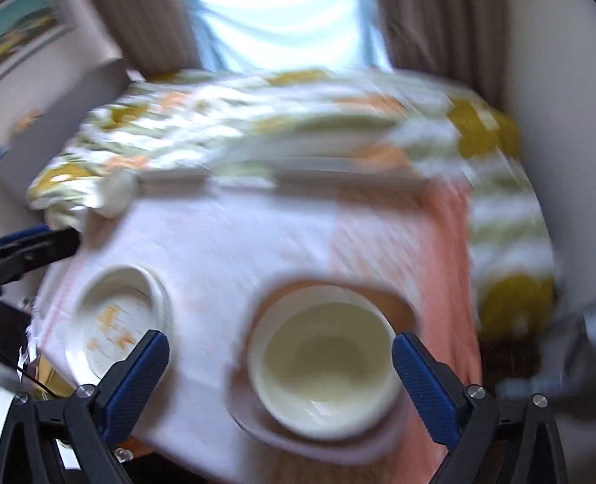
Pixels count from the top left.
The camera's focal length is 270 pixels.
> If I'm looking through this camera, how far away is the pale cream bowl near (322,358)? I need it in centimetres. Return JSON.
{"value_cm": 19.3}
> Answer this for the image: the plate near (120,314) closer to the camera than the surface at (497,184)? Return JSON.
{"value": true}
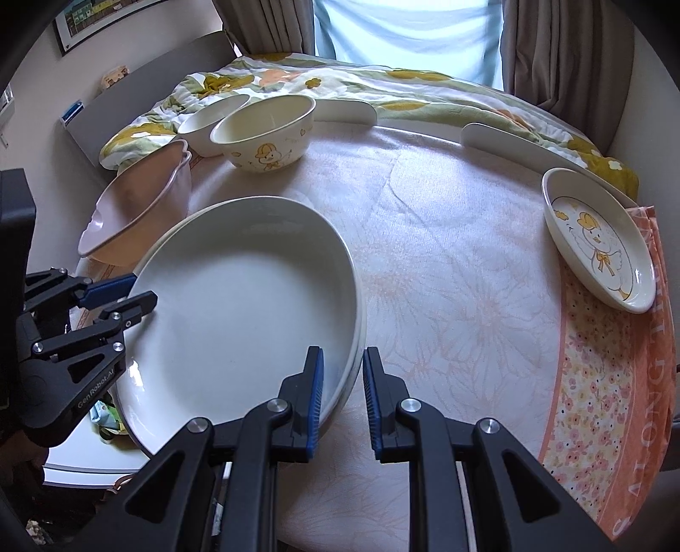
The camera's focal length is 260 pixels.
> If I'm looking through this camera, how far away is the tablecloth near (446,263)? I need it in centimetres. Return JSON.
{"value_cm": 16.7}
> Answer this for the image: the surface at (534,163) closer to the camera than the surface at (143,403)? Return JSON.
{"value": false}
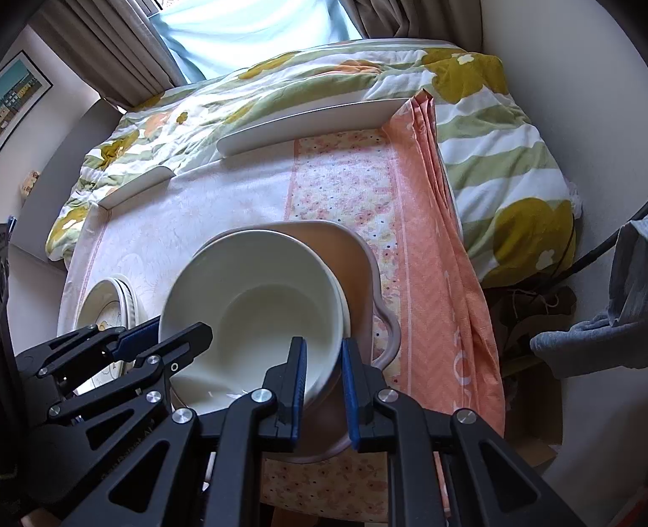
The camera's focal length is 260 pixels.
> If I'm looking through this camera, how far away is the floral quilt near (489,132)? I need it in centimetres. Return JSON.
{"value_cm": 40.2}
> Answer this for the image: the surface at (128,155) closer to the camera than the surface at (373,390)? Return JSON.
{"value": false}
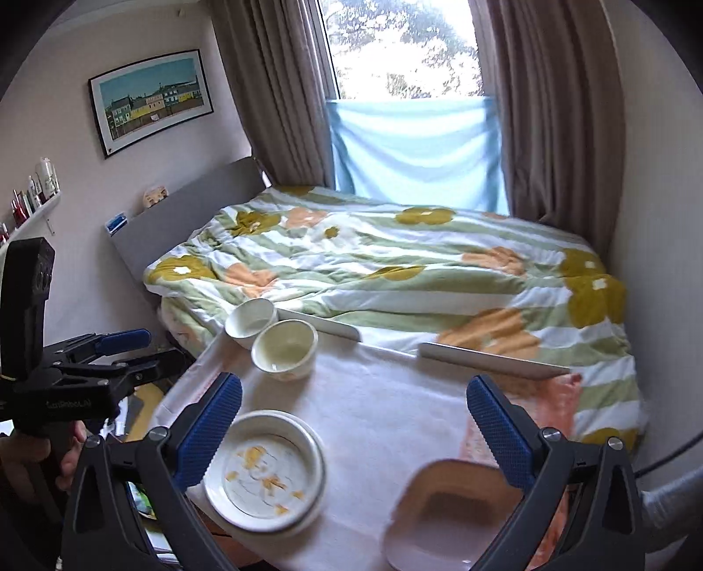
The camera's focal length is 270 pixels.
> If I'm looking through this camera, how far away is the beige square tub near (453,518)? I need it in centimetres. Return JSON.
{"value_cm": 21.5}
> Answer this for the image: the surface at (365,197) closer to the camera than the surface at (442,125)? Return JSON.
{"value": false}
